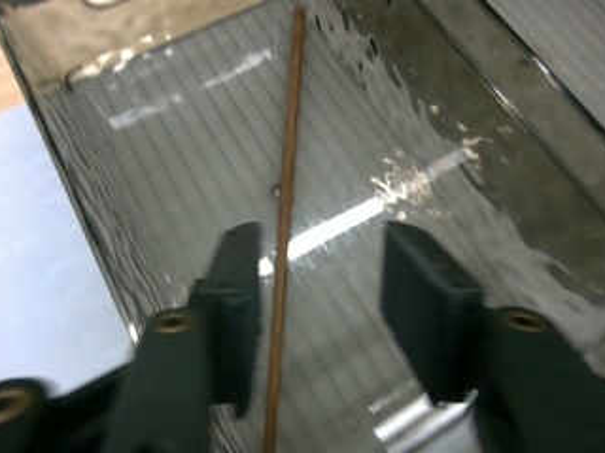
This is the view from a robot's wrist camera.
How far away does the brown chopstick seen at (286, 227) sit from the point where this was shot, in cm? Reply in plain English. 21.1 cm, roughly.
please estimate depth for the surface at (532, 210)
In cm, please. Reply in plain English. Its depth is about 17.1 cm.
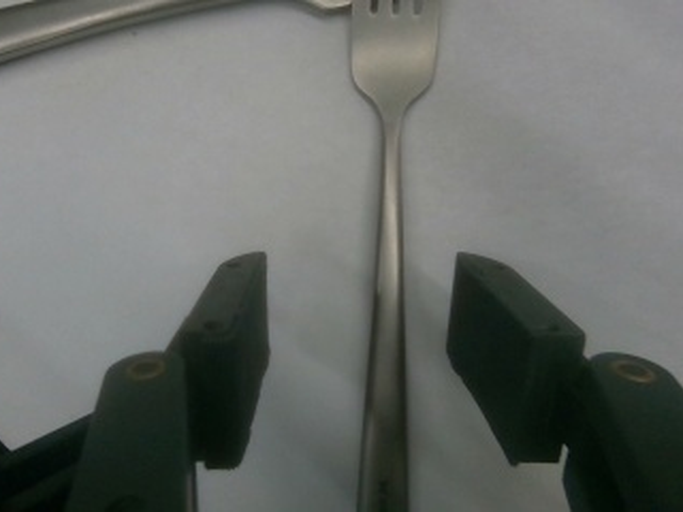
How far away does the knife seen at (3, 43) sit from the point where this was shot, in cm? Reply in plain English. 12.6 cm, roughly.
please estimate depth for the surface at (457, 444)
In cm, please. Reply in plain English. Its depth is about 11.8 cm.
